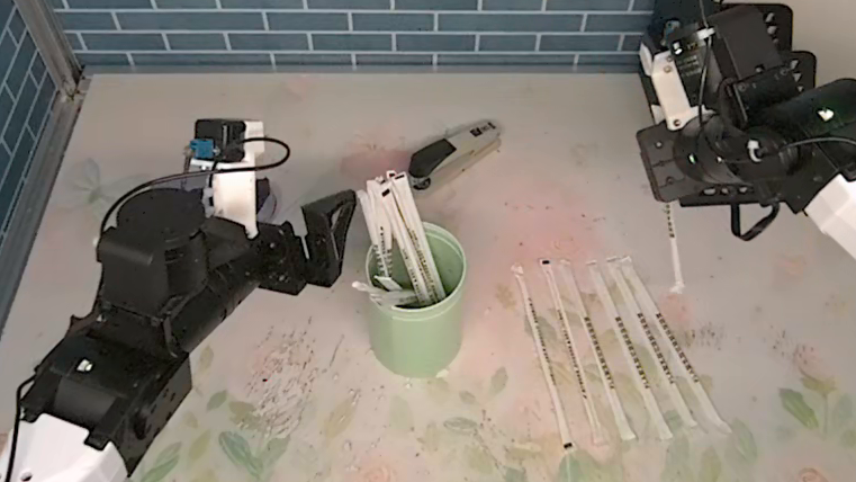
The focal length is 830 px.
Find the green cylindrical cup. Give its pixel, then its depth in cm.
(422, 339), 87.4 cm
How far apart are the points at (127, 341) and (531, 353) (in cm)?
51.8
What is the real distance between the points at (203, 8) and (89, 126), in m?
0.23
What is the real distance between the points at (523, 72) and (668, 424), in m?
0.57
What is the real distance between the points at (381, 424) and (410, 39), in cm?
56.7
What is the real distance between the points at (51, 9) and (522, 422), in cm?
85.3
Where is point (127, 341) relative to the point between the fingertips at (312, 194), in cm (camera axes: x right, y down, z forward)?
-10.0, 9.0, -18.0
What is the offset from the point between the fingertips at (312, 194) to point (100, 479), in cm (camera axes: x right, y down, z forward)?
-9.1, 15.6, -24.6
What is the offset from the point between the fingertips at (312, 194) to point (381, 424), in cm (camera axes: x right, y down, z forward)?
5.3, 25.9, 15.8
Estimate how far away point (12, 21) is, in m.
1.14
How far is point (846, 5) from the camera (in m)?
0.92
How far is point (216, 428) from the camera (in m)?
0.90
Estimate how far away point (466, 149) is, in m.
1.11
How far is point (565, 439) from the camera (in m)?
0.89
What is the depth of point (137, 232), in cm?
53.7
